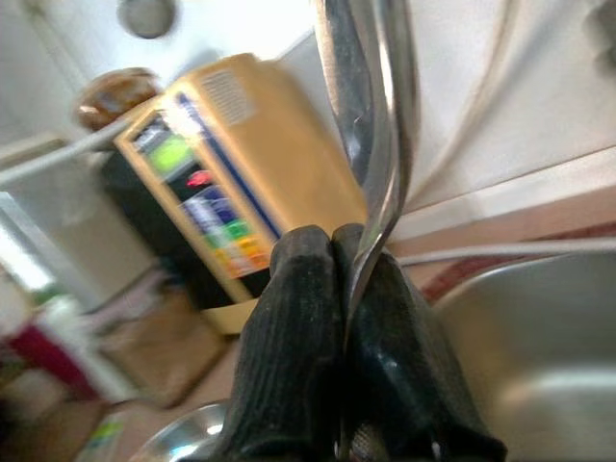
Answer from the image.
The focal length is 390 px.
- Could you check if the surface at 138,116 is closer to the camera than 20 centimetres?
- Nope.
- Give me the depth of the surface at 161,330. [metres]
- Roughly 0.457 metres from the viewpoint.
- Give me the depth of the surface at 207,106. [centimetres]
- That's 33.8 centimetres.
